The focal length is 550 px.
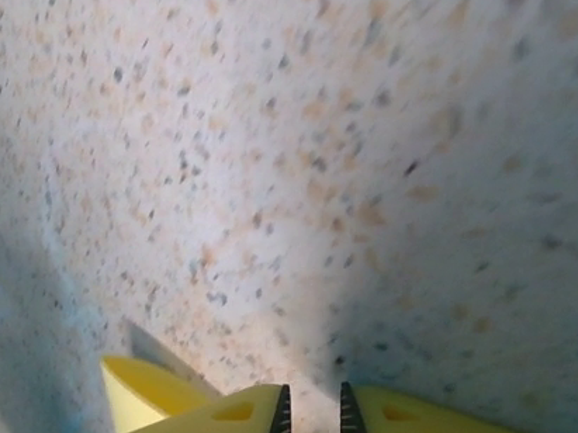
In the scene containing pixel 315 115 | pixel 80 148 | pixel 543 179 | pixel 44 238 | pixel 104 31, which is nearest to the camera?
pixel 543 179

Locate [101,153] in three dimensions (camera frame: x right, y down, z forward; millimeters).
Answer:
(-46, -15, 136)

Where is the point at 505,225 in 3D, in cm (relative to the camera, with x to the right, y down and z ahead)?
(2.7, 0.1, 6.7)

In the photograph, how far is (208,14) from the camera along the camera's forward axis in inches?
3.74

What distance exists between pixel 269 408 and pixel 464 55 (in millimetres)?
54

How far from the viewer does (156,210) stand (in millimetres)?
124

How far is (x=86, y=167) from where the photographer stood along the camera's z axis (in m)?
0.144

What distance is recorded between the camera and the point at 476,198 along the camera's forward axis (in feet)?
0.224

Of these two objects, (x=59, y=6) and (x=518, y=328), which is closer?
(x=518, y=328)

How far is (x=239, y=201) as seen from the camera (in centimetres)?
10.2

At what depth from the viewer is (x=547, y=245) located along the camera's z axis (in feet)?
0.208

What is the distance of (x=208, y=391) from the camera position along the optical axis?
129 mm

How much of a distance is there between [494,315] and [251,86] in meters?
0.053

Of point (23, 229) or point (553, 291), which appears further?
point (23, 229)

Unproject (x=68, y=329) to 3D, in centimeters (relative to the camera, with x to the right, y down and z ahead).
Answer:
(-7.3, 3.7, 18.4)

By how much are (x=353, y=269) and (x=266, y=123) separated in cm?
2.8

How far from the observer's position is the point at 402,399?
0.081m

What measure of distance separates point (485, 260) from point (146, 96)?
0.255 feet

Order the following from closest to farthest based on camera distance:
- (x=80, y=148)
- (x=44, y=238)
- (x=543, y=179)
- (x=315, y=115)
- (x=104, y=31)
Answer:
(x=543, y=179) < (x=315, y=115) < (x=104, y=31) < (x=80, y=148) < (x=44, y=238)

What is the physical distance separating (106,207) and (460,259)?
98 millimetres

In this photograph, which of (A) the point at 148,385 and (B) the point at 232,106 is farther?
(A) the point at 148,385

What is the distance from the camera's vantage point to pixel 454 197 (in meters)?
0.070
